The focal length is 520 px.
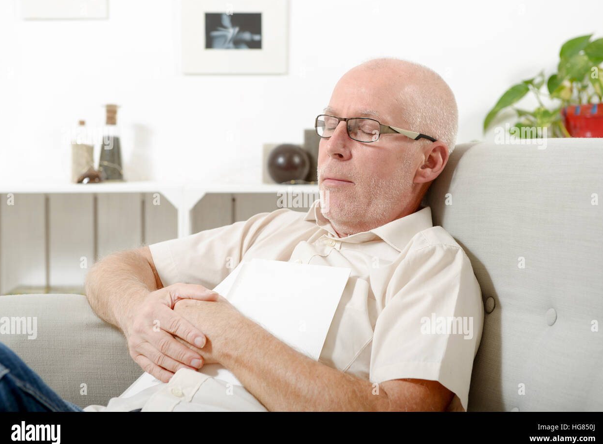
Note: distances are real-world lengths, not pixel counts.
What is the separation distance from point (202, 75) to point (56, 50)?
688 mm

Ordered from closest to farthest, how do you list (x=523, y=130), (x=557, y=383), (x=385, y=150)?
(x=557, y=383)
(x=385, y=150)
(x=523, y=130)

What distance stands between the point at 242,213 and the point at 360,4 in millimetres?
1113

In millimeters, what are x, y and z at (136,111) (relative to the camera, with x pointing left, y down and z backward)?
(778, -522, -2456)

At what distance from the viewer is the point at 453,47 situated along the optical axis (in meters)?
2.37

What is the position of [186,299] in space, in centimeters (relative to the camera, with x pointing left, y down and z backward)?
(23, 15, -103)

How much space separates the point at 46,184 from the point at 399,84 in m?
1.62

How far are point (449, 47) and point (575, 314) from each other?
1813mm

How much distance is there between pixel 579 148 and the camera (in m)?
0.89

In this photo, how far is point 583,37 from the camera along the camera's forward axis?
200 cm

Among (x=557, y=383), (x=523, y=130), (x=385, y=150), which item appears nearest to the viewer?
(x=557, y=383)

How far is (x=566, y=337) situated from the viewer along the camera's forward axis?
0.84 metres

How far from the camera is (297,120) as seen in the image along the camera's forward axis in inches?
96.0

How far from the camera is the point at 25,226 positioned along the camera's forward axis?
2.49 meters

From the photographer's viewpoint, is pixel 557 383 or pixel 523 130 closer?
pixel 557 383

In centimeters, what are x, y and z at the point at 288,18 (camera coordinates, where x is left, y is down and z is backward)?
(6, -94, -240)

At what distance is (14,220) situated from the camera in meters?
2.49

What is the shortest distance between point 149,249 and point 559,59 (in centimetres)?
202

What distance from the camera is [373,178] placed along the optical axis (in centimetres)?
111

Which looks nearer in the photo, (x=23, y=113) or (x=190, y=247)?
(x=190, y=247)

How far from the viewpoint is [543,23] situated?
2.35 meters

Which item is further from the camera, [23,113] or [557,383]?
[23,113]

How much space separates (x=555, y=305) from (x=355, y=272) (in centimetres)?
38
